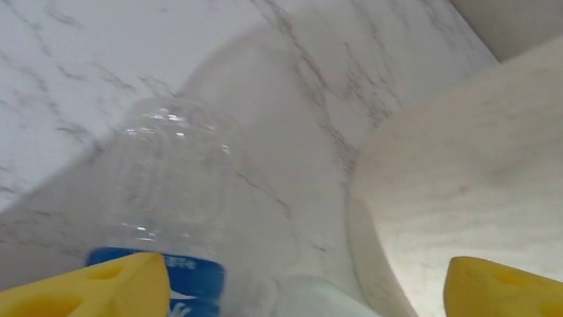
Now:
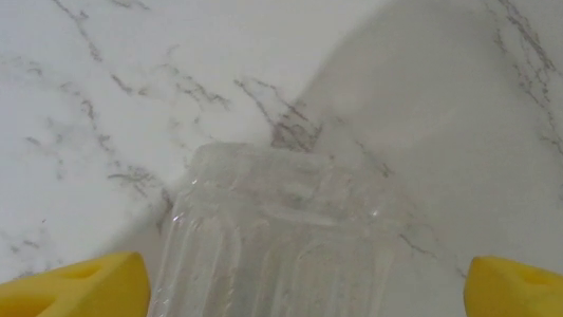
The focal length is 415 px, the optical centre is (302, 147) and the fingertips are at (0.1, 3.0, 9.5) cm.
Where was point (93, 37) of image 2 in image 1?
[45, 40]
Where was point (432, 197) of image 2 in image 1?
[260, 155]
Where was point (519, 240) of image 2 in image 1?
[310, 183]
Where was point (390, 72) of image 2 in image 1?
[234, 81]
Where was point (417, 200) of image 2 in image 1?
[251, 156]
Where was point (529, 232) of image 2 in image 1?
[315, 179]
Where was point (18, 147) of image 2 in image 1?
out of view
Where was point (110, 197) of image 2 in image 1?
[57, 141]
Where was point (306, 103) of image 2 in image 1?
[184, 94]
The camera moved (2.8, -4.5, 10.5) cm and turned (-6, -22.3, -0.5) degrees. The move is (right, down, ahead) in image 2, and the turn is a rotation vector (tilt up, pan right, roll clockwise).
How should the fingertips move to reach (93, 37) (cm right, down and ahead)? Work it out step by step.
In image 1: (45, 40)
Lens distortion: small
Without the rotation = (45, 40) rotated by (6, 22.3, 0.5) degrees = (230, 9)
Disparity in x = 230 − 93 = 137 px
Pixels from centre = 230 − 302 = -72 px
Depth = (focal length × move right − pixels from centre × move ahead) ÷ disparity = (415 × 2.8 − (-72) × 10.5) ÷ 137 = (1162 − (-756)) ÷ 137 = 1918 ÷ 137 = 14.0 cm
Right of the camera = (x − centre x) × depth ÷ focal length = (93 − 302) × 14.0 ÷ 415 = -7.1 cm
Down from the camera = (y − centre y) × depth ÷ focal length = (37 − 147) × 14.0 ÷ 415 = -3.7 cm
Offset = (right, down, depth) − fingertips = (-7.1, -3.7, 14.0) − (0.1, 3.0, 9.5) = (-7.2, -6.7, 4.5) cm
Between the fingers? no
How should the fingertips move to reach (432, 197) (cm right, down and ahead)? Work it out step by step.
In image 1: (260, 155)
Lens distortion: small
Without the rotation = (260, 155) rotated by (6, 22.3, 0.5) degrees = (426, 111)
Disparity in y = 111 − 197 = -86 px
Pixels from centre = 111 − 147 = -36 px
Depth = (focal length × move down − pixels from centre × move ahead) ÷ disparity = (415 × (-4.5) − (-36) × 10.5) ÷ (-86) = (-1867.5 − (-378)) ÷ (-86) = -1489.5 ÷ (-86) = 17.3 cm
Right of the camera = (x − centre x) × depth ÷ focal length = (432 − 302) × 17.3 ÷ 415 = 5.4 cm
Down from the camera = (y − centre y) × depth ÷ focal length = (197 − 147) × 17.3 ÷ 415 = 2.1 cm
Offset = (right, down, depth) − fingertips = (5.4, 2.1, 17.3) − (0.1, 3.0, 9.5) = (5.3, -0.9, 7.8) cm
Between the fingers? no
